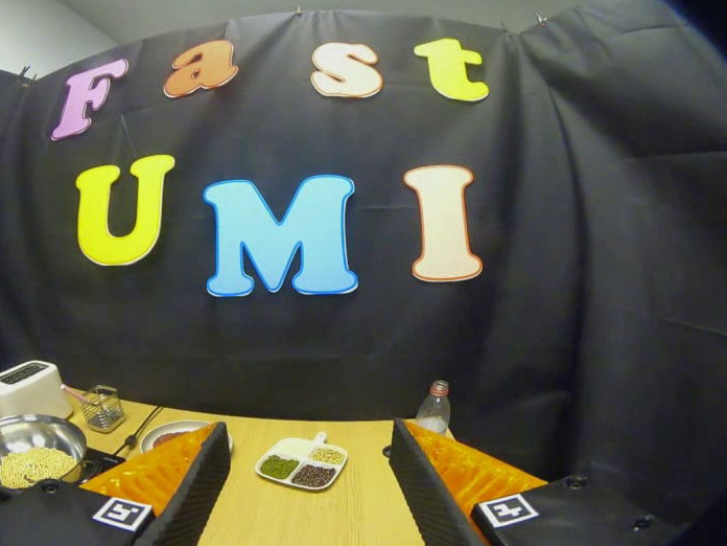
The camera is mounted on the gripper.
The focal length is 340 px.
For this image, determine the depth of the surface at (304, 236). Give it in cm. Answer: 72.0 cm
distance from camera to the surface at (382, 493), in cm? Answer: 46.2 cm
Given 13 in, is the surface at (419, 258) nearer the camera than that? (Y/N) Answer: N
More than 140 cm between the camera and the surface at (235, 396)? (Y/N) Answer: N
